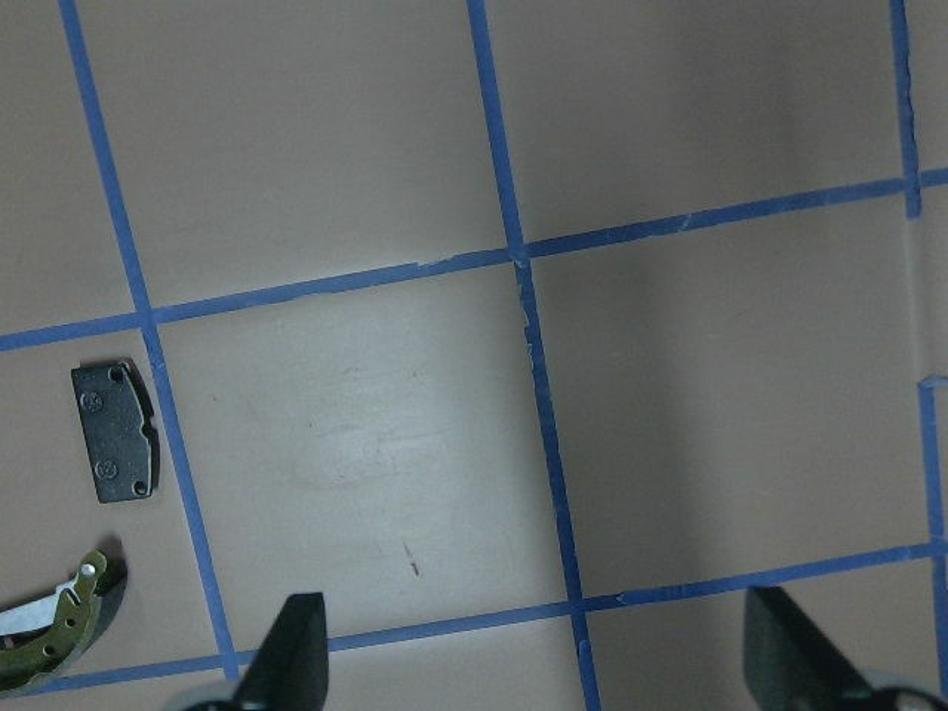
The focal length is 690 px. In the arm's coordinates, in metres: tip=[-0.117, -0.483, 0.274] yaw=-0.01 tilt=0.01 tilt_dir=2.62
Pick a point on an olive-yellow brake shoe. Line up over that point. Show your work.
Olive-yellow brake shoe: pixel (52, 642)
Spot straight below the gripper: (504, 400)
Error right in the picture ≈ -0.302 m
Error up in the picture ≈ -0.154 m
Picture right, in the arm's axes = (cos(yaw), sin(yaw)) = (cos(-0.01), sin(-0.01)) = (1.000, -0.010)
Picture up, in the arm's axes = (-sin(yaw), cos(yaw)) = (0.010, 1.000)
Move = error right × picture right + error up × picture up = -0.302 × (1.000, -0.010) + (-0.154) × (0.010, 1.000) = (-0.304, -0.151) m
Goal = tip + move = (-0.117, -0.483) + (-0.304, -0.151) = (-0.421, -0.634) m
Distance to move = √((-0.304)² + (-0.151)²) = 0.339 m
Already lined up (within 0.02 m)? 0.339 ≥ 0.02, so no
